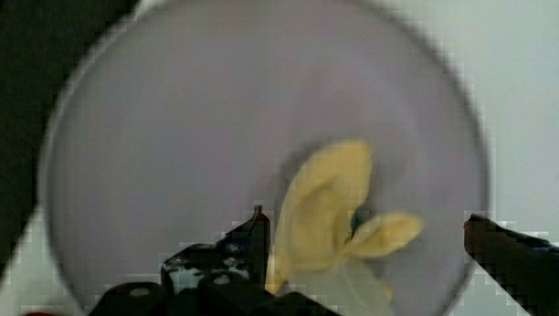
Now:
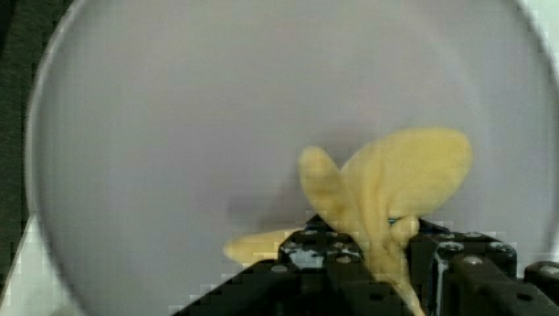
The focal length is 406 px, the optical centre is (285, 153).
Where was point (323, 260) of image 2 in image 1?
on the gripper
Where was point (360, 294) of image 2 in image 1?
on the gripper
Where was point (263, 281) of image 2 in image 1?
on the gripper
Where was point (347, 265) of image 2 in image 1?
on the gripper
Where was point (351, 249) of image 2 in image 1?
on the gripper
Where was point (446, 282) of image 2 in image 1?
on the gripper
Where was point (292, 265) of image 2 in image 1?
on the gripper
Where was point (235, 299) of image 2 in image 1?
on the gripper
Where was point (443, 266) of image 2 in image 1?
on the gripper
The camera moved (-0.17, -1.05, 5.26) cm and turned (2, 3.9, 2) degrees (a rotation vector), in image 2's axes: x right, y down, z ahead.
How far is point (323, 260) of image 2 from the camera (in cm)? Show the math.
In image 1: it moves with the camera, so can't triangulate
Depth by eye: about 11.4 cm
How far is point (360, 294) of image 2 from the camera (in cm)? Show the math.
In image 1: it moves with the camera, so can't triangulate
Depth by eye: about 8.8 cm
